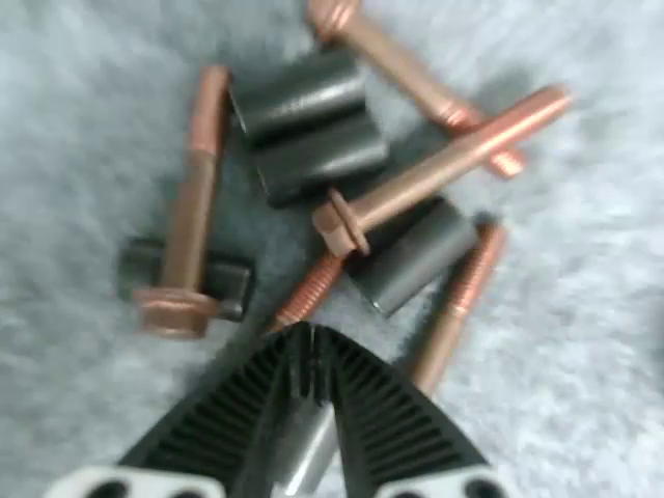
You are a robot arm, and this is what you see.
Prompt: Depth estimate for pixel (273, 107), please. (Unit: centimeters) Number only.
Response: 11.8

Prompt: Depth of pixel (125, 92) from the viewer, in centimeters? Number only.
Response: 13.3

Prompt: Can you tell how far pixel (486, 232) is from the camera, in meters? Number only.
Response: 0.134

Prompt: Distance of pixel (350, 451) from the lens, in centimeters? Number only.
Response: 8.9

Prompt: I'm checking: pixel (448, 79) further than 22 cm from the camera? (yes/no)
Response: no

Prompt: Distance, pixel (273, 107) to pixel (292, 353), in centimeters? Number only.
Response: 6.1

